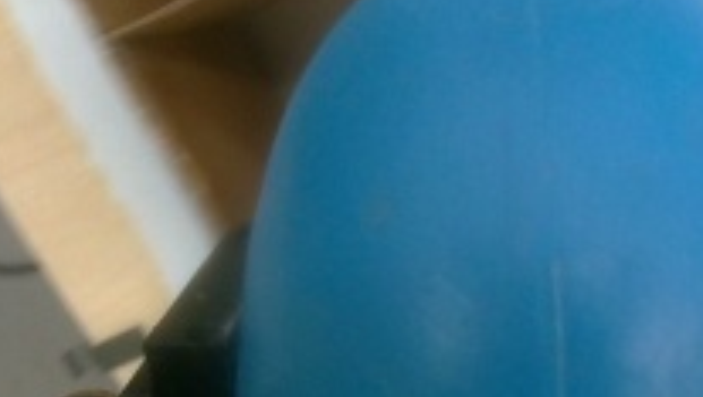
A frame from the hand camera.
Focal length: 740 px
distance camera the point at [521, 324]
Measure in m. 0.063 m
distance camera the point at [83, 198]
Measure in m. 0.492 m
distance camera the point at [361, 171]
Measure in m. 0.072 m
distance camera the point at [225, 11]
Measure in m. 0.340 m
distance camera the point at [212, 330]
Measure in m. 0.079 m
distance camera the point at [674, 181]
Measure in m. 0.065 m
